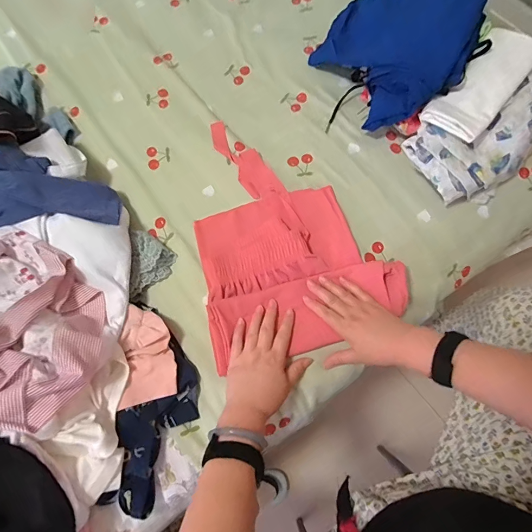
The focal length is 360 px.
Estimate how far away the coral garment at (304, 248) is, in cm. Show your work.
Opposite edges: (220, 122), (220, 376)
Real size ≈ 40.7 cm
Apparent size = 376 - 122 = 254 px
Distance = focal length · real size / apparent size = 360 · 40.7 / 254 = 57.7 cm
